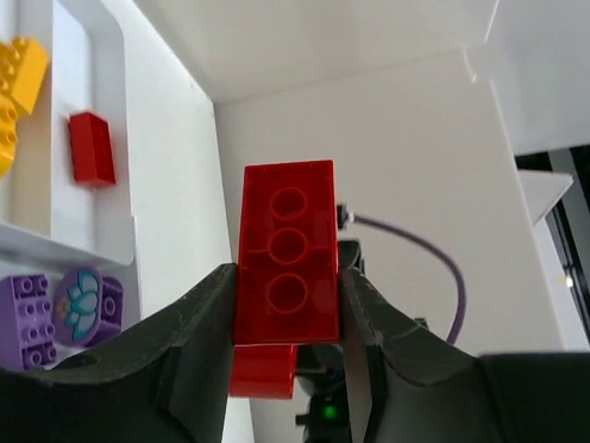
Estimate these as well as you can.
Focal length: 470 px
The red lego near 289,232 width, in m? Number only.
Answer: 0.031
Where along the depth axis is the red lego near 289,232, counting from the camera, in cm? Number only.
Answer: 14.7
